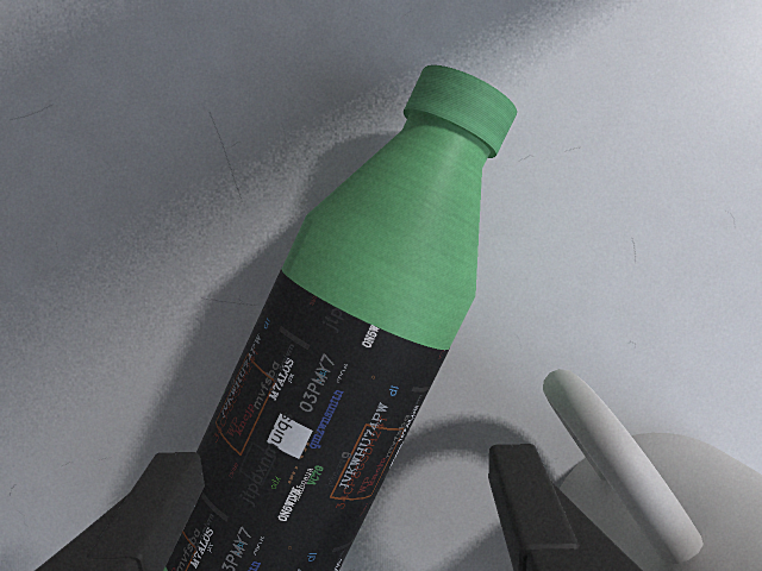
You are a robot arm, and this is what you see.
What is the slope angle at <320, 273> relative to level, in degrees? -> 27°
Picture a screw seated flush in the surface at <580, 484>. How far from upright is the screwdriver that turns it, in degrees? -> 88°
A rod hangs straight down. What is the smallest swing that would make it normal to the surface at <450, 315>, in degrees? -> 57°
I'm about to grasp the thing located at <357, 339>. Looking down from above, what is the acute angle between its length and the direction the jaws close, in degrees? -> 62°
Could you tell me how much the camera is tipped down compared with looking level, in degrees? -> 84°
